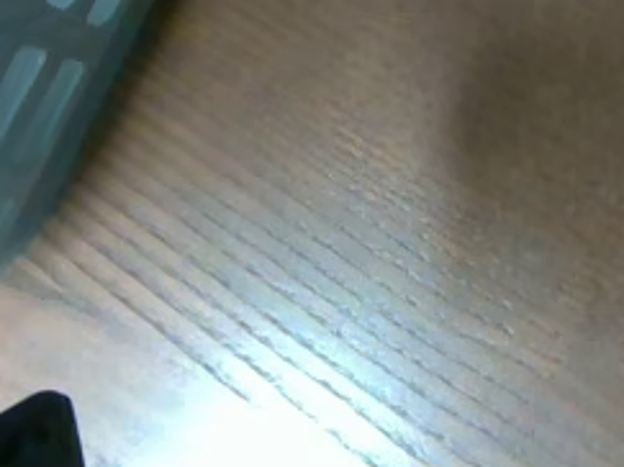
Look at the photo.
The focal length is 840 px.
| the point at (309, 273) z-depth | 242 mm |
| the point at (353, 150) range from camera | 239 mm |
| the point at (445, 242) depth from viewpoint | 234 mm |
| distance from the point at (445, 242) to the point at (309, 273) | 40 mm |
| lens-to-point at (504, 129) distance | 230 mm |
